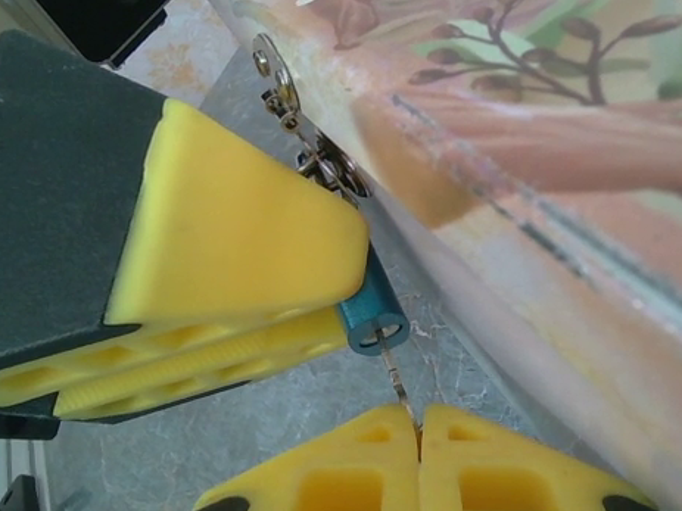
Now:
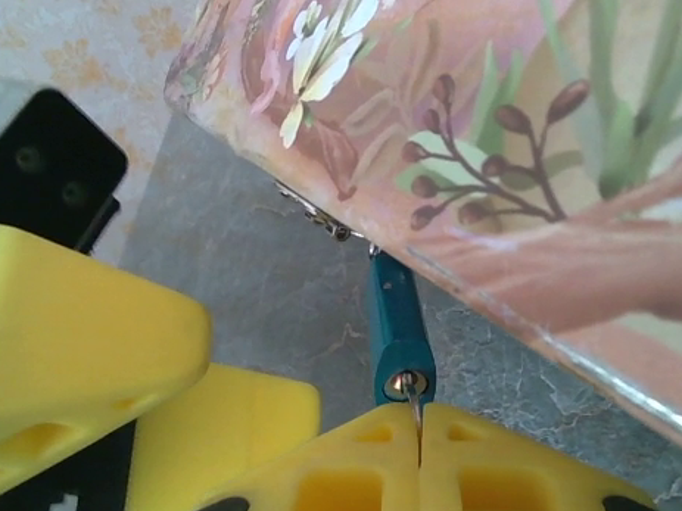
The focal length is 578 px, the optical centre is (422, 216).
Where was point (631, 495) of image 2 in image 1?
on the gripper
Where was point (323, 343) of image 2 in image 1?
hidden
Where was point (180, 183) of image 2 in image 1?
[240, 120]
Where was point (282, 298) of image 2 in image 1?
hidden
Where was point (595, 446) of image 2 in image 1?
hidden
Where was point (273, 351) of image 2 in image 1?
hidden
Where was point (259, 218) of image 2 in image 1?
hidden
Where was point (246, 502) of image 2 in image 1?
on the gripper
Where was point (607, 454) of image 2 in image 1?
out of view
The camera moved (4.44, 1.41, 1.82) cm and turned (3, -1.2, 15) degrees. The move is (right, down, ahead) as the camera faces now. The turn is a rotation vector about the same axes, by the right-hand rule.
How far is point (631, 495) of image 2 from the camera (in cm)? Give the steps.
Match in image 1: it moves with the camera, so can't triangulate
Depth: about 6.5 cm
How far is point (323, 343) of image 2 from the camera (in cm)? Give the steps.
Match in image 1: hidden, so can't triangulate
Depth: about 23.3 cm
